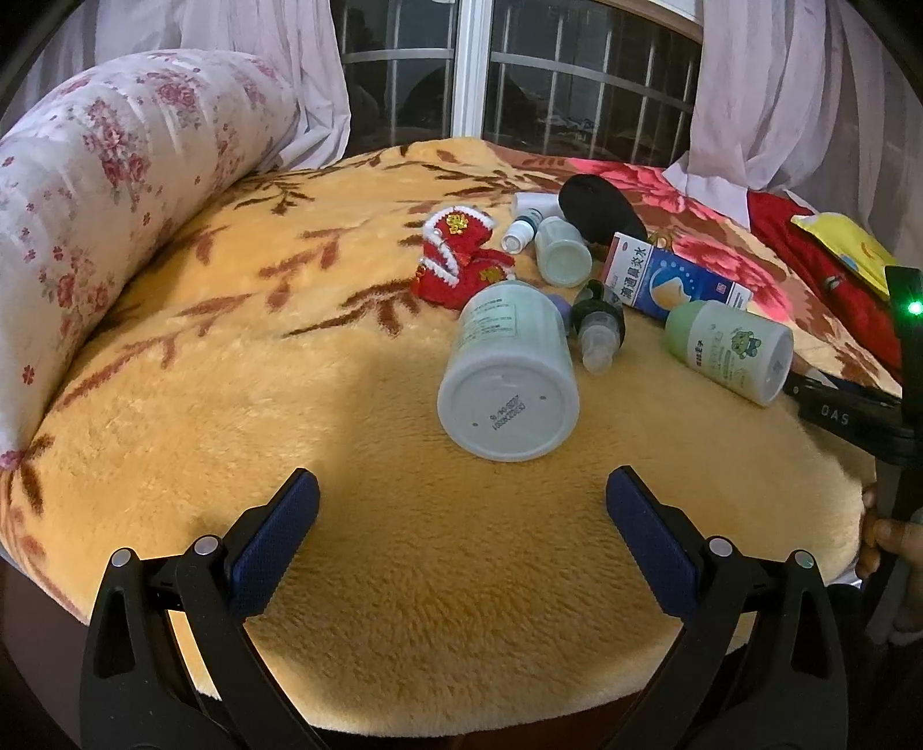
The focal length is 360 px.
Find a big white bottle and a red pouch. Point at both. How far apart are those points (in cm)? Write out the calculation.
Big white bottle: at (508, 375), depth ≈ 10.6 cm
Red pouch: at (462, 258), depth ≈ 20.5 cm
Offset across the image ≈ 7.1 cm
Depth offset = 20.5 - 10.6 = 9.9 cm
Distance = sqrt(offset across the image^2 + depth offset^2) = sqrt(7.1^2 + 9.9^2) = 12.2 cm
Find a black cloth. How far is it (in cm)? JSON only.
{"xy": [599, 204], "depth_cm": 24.8}
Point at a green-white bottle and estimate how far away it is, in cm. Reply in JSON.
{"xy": [730, 349], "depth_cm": 14.9}
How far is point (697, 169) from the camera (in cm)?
50.1
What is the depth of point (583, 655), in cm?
7.9
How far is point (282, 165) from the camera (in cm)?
44.6
